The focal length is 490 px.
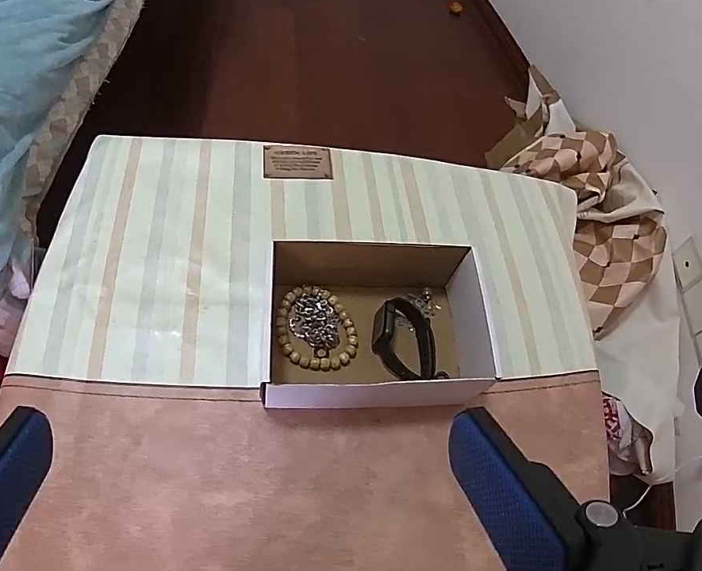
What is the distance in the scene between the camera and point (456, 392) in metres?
0.38

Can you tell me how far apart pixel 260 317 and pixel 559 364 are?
0.30 meters

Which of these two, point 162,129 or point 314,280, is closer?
point 314,280

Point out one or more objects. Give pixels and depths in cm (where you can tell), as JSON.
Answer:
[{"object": "black wristband", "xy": [400, 337], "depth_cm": 43.9}, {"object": "wooden bead bracelet", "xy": [319, 333]}, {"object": "open white cardboard box", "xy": [479, 318], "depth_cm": 39.5}]

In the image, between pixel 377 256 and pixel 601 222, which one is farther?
pixel 601 222

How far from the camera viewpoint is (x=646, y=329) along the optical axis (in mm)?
822

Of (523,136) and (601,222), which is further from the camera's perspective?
(523,136)

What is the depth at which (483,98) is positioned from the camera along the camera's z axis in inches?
54.28

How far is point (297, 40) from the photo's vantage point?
138.1cm

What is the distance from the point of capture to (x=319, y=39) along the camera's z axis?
4.605 ft

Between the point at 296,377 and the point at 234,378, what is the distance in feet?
0.17

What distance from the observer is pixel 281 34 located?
1391mm

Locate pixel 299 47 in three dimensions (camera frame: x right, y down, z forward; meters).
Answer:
(-0.133, -0.730, 1.368)

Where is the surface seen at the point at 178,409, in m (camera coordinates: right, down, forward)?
(-0.138, 0.103, 0.373)

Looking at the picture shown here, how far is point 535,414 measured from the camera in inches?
16.71

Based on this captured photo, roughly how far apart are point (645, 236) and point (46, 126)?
3.280 feet

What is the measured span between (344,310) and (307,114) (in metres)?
0.91

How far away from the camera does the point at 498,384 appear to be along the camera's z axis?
17.03 inches
